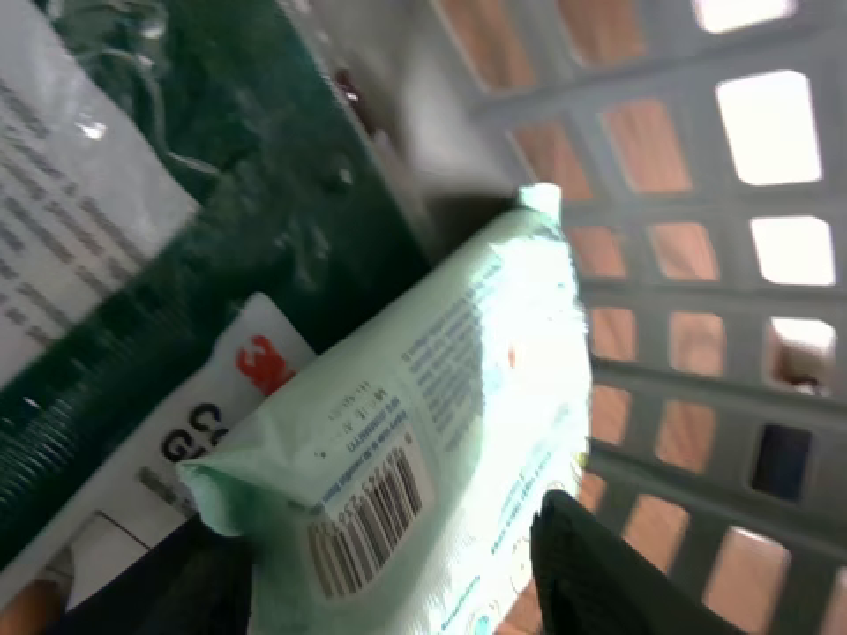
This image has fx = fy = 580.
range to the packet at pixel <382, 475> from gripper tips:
1.0 cm
